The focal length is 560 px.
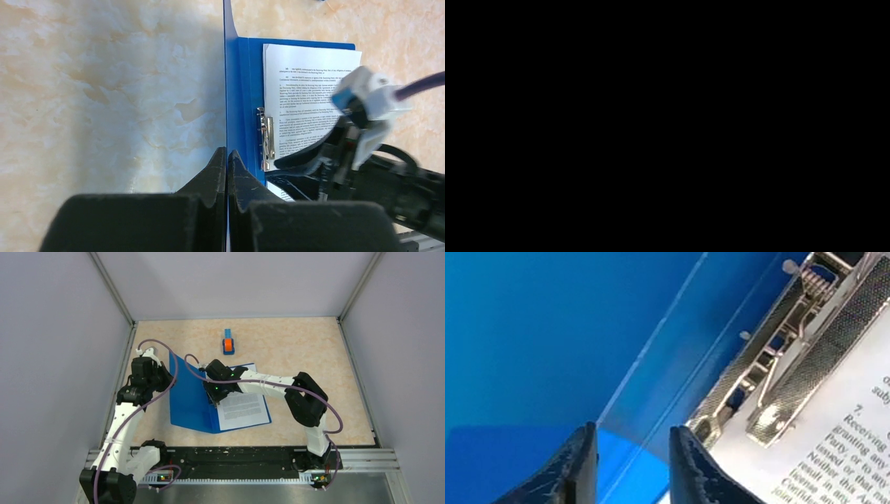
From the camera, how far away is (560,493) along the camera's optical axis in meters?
0.10

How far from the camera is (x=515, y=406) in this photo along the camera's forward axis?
20.8 centimetres

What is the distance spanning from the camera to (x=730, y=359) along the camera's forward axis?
178 millimetres

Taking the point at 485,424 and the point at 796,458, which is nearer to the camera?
the point at 796,458

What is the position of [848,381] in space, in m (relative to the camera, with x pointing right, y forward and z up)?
(0.054, 0.172, -0.001)

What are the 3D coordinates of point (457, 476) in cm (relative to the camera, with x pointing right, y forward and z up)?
(-8.3, 21.7, -3.8)

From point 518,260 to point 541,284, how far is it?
11 millimetres

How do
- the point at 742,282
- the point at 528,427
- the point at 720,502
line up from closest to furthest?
the point at 720,502 < the point at 742,282 < the point at 528,427

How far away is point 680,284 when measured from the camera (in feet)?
0.56

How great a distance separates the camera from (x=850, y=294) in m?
0.16

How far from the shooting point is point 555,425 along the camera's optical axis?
0.21m

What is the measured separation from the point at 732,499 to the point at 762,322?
0.09 metres

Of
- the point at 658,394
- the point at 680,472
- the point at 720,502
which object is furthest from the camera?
the point at 658,394

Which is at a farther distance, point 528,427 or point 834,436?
point 528,427

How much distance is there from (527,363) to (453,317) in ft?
0.10

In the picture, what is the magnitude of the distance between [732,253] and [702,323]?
0.078 ft

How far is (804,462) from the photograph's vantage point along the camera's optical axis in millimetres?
187

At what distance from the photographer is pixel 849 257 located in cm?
15.7

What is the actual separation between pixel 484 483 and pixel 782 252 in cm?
13.8

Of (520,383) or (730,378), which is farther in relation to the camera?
(520,383)

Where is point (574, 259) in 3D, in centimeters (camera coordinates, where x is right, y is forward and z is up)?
(-3.0, 17.9, 3.8)

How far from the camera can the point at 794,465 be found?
0.617 ft

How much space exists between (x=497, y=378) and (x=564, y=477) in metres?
0.11
